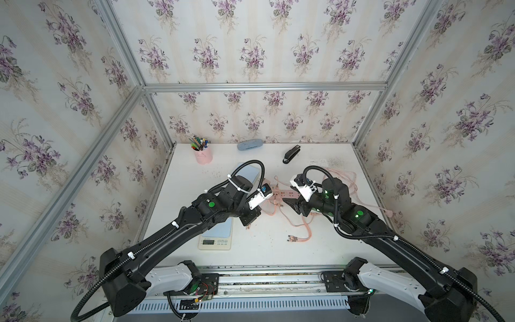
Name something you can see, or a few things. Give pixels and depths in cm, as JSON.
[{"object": "black stapler", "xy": [289, 155], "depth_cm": 110.4}, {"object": "blue glasses case", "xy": [250, 144], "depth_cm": 118.1}, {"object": "pink pen holder cup", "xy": [205, 157], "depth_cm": 105.5}, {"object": "coloured pens bunch", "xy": [199, 144], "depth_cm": 107.5}]
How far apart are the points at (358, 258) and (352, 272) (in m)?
0.062
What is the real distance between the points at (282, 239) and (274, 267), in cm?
11.3
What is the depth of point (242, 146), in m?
1.174
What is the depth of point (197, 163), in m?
1.118
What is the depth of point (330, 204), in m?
0.574
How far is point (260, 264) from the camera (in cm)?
79.0
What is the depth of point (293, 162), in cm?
113.5
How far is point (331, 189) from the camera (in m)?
0.547
